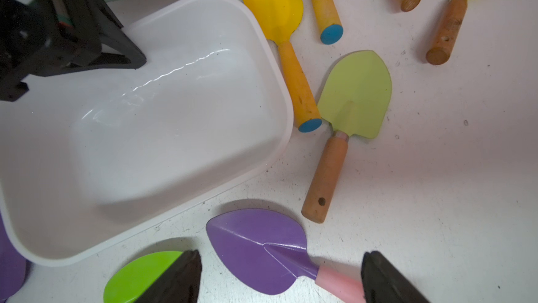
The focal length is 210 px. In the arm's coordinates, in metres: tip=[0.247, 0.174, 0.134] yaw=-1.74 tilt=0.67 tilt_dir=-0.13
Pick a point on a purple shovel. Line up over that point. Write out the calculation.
Purple shovel: pixel (256, 249)
Where the gripper would land: (290, 223)
Error right in the picture: about -0.035 m
Error up in the picture: about -0.023 m
Picture right, in the arm's axes = (cos(yaw), sin(yaw)) = (cos(-1.74), sin(-1.74)) = (-0.168, -0.986)
Picture up, in the arm's axes = (-sin(yaw), cos(yaw)) = (0.986, -0.168)
Move = error right * picture right + error up * picture up = -0.035 * (-0.168, -0.986) + (-0.023) * (0.986, -0.168) = (-0.017, 0.038) m
Target = tip + move = (0.247, 0.174) + (-0.017, 0.038) = (0.230, 0.212) m
Distance to move = sqrt((-0.017)^2 + 0.038^2) = 0.042 m
Lined up before the move (within 0.02 m)? 0.042 >= 0.02, so no
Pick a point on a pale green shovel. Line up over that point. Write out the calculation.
Pale green shovel: pixel (355, 96)
Where the gripper would land: (290, 223)
Error right in the picture: about 0.074 m
Error up in the picture: about 0.131 m
Picture right, in the arm's axes = (cos(yaw), sin(yaw)) = (cos(-1.74), sin(-1.74)) = (-0.168, -0.986)
Picture up, in the arm's axes = (-sin(yaw), cos(yaw)) = (0.986, -0.168)
Move = error right * picture right + error up * picture up = 0.074 * (-0.168, -0.986) + 0.131 * (0.986, -0.168) = (0.117, -0.095) m
Target = tip + move = (0.247, 0.174) + (0.117, -0.095) = (0.364, 0.079) m
Distance to move = sqrt(0.117^2 + (-0.095)^2) = 0.151 m
Lined up before the move (within 0.02 m)? 0.151 >= 0.02, so no
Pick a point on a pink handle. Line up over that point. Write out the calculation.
Pink handle: pixel (338, 285)
Where the gripper would land: (290, 223)
Error right in the picture: about 0.046 m
Error up in the picture: about -0.050 m
Picture right, in the arm's axes = (cos(yaw), sin(yaw)) = (cos(-1.74), sin(-1.74)) = (-0.168, -0.986)
Picture up, in the arm's axes = (-sin(yaw), cos(yaw)) = (0.986, -0.168)
Move = error right * picture right + error up * picture up = 0.046 * (-0.168, -0.986) + (-0.050) * (0.986, -0.168) = (-0.057, -0.037) m
Target = tip + move = (0.247, 0.174) + (-0.057, -0.037) = (0.190, 0.137) m
Distance to move = sqrt((-0.057)^2 + (-0.037)^2) = 0.068 m
Lined up before the move (within 0.02 m)? 0.068 >= 0.02, so no
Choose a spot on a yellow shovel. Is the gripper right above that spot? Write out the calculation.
Yellow shovel: pixel (275, 2)
Where the gripper would land: (290, 223)
Error right in the picture: about -0.018 m
Error up in the picture: about 0.244 m
Picture right, in the arm's axes = (cos(yaw), sin(yaw)) = (cos(-1.74), sin(-1.74)) = (-0.168, -0.986)
Picture up, in the arm's axes = (-sin(yaw), cos(yaw)) = (0.986, -0.168)
Move = error right * picture right + error up * picture up = -0.018 * (-0.168, -0.986) + 0.244 * (0.986, -0.168) = (0.244, -0.023) m
Target = tip + move = (0.247, 0.174) + (0.244, -0.023) = (0.491, 0.151) m
Distance to move = sqrt(0.244^2 + (-0.023)^2) = 0.245 m
Lined up (within 0.02 m)? 0.245 >= 0.02, so no
